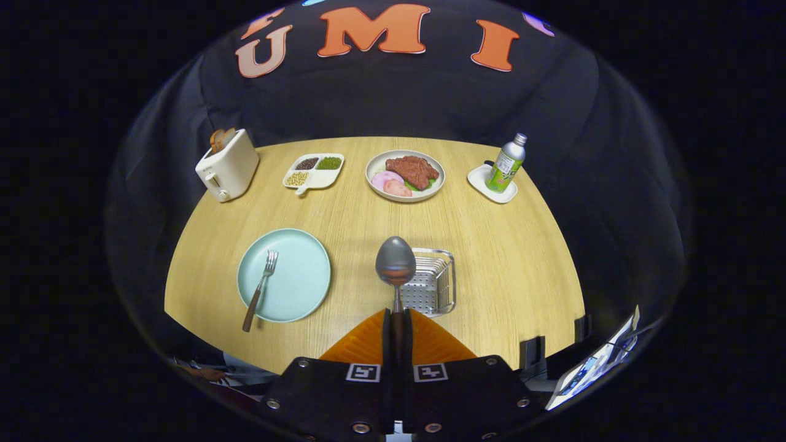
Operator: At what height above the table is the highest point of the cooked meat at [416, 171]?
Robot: roughly 0.039 metres
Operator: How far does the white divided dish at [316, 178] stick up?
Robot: roughly 0.017 metres
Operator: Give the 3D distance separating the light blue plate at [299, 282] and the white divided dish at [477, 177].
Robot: roughly 0.507 metres
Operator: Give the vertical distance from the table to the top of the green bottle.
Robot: roughly 0.187 metres
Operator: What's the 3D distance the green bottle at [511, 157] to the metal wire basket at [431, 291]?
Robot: roughly 0.355 metres
